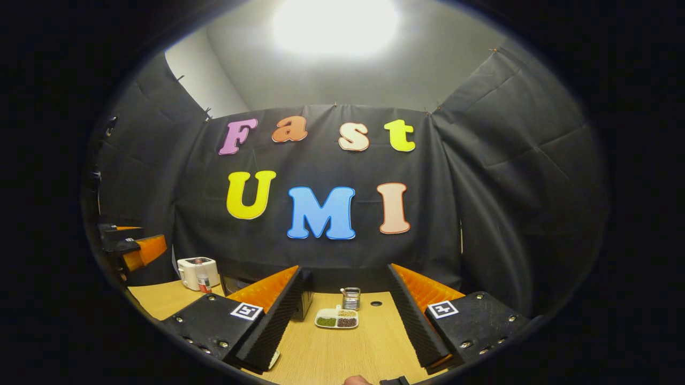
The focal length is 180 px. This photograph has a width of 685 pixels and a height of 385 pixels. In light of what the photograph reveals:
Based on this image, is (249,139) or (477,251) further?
(249,139)

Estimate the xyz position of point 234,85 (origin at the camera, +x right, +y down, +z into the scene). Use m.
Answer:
(-1.717, -1.963, 1.703)

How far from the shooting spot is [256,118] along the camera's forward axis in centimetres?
107.6

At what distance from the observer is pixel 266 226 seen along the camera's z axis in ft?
2.71

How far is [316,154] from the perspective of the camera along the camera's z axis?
0.96 m

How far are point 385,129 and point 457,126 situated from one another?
19.23 inches

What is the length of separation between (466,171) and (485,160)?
0.15m

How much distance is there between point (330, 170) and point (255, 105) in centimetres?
247.1

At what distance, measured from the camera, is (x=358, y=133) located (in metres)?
1.03

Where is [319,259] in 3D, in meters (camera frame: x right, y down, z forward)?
(-0.120, 0.349, 0.783)

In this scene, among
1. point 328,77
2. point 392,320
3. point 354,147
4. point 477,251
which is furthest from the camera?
point 328,77

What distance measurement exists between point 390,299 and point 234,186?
3.628ft

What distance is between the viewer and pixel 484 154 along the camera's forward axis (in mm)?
640

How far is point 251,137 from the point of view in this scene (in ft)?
3.32

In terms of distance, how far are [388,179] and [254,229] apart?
0.80m

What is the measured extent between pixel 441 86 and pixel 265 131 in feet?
8.02

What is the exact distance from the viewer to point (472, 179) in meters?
0.72

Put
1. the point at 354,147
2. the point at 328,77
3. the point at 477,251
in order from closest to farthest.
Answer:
the point at 477,251
the point at 354,147
the point at 328,77

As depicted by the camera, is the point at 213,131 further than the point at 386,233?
Yes

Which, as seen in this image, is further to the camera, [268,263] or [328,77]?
[328,77]

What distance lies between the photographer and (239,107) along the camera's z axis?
6.812 feet

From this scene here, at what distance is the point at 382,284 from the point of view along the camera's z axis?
2.478 ft

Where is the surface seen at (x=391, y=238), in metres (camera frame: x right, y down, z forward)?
(0.237, 0.239, 0.813)
